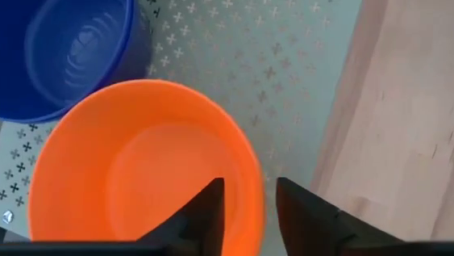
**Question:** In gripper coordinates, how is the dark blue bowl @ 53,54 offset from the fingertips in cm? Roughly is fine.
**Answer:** 14 cm left, then 5 cm up, then 10 cm forward.

